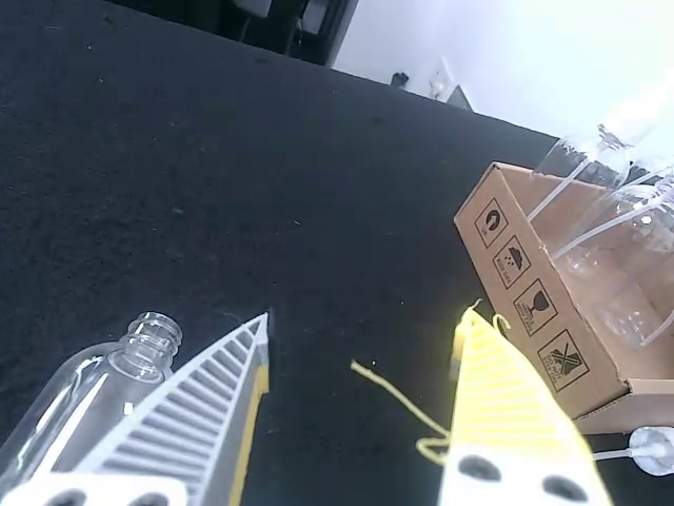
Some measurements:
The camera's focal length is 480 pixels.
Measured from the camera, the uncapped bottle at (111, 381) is 191 mm away.
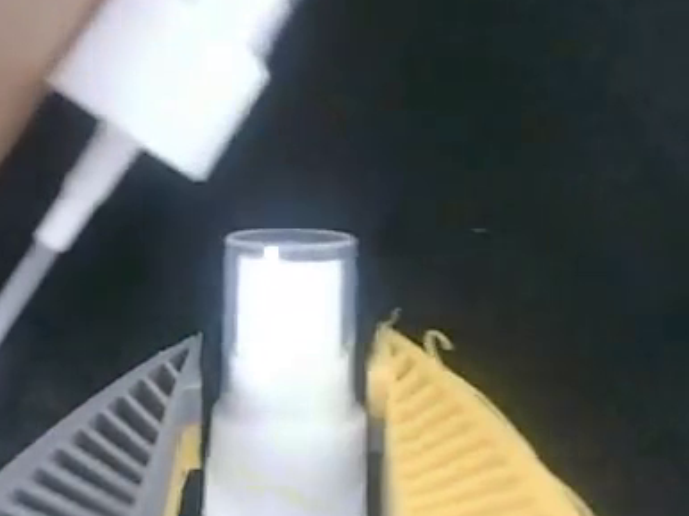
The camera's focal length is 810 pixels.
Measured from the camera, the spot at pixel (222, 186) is 136 mm away.
